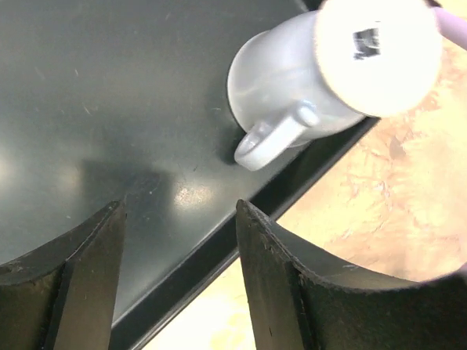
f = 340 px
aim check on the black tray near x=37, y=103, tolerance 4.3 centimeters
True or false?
false
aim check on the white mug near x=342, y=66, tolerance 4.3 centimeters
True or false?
false
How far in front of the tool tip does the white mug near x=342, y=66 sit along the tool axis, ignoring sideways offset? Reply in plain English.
Along the tool axis, the white mug near x=342, y=66 sits beyond the tool tip by 5.4 centimeters.
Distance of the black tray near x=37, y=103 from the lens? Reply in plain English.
Along the camera's viewing axis, the black tray near x=37, y=103 is 21.8 centimeters out.
